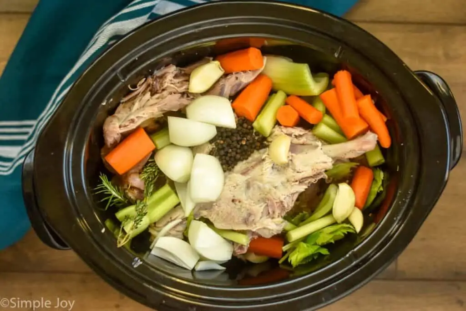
What distance is the fresh herb sprig at <140, 206> from the camera at? A rough figure will do. Tell me briefly. Answer: The fresh herb sprig at <140, 206> sits about 734 millimeters away.
how far away is the pile of peppercorns from the camera in this shot
A rough figure will do. Tell me briefly. Answer: That's 754 millimeters.
The white onion piece at <212, 111> to the pile of peppercorns at <236, 143>, how far? A rough figure will do. Tell me briefly. Answer: 43 millimeters or so.
what depth is the orange carrot piece at <374, 120> at
A rough figure will do. Tell me briefly. Answer: It's 726 millimeters away.
